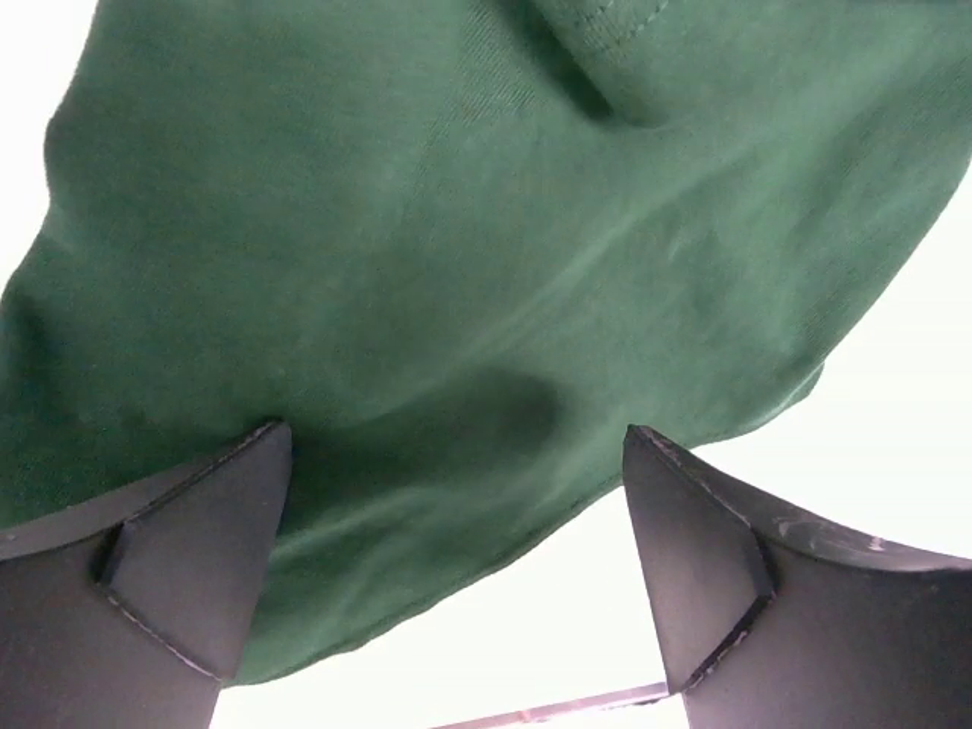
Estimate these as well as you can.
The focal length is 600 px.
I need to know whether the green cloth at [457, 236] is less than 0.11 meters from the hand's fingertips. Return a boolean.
true
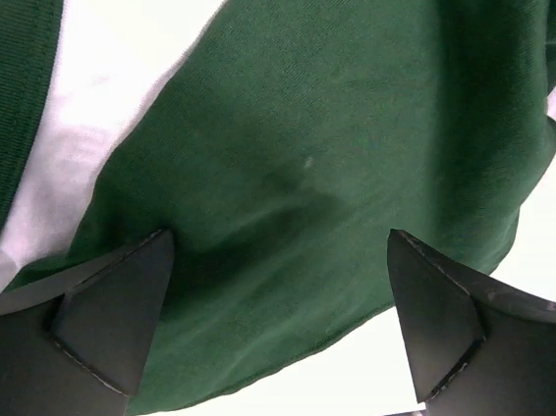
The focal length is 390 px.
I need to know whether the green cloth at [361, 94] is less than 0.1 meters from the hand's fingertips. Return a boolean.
true
